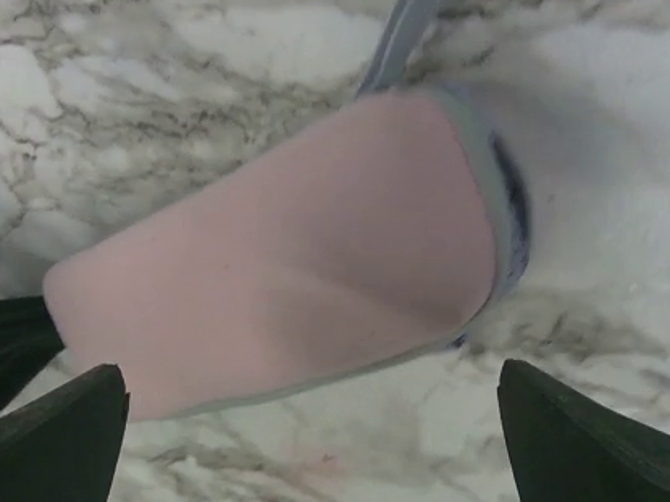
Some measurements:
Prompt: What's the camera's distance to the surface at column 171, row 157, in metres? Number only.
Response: 0.255

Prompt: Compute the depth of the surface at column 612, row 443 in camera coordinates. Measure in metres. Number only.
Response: 0.090

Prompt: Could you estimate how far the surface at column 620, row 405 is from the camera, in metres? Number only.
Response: 0.234

